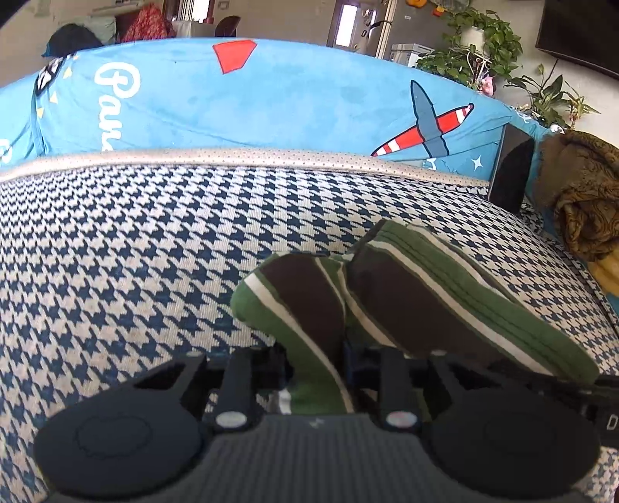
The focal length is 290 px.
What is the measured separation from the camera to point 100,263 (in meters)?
0.196

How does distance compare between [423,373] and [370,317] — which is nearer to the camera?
[423,373]

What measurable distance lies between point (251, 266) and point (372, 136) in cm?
28.6

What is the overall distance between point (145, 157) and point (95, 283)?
0.210 meters

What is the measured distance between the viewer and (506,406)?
0.056 meters

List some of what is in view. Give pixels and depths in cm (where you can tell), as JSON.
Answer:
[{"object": "small folded garment", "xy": [406, 294], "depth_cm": 17.0}, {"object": "brown patterned cloth", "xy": [580, 209]}, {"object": "houndstooth seat", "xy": [116, 252], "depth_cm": 20.7}, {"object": "blue blanket", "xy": [271, 97], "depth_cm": 33.9}, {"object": "black flat slab", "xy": [511, 170], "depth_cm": 41.6}]

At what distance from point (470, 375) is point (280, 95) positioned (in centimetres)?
38.7

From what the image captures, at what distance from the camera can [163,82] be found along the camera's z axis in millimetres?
295

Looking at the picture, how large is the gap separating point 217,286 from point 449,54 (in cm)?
162.0

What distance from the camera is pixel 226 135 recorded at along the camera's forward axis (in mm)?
352

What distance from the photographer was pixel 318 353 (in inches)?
4.65

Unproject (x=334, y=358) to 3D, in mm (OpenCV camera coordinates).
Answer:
(8, 41, 124)

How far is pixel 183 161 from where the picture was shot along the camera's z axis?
1.067 feet

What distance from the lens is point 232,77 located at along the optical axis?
0.316 meters

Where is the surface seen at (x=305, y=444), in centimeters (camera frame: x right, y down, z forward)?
(-0.2, 3.7, 5.2)

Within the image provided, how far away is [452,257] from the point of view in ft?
0.569

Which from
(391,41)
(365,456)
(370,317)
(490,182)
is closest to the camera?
(365,456)

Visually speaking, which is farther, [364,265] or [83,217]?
[83,217]
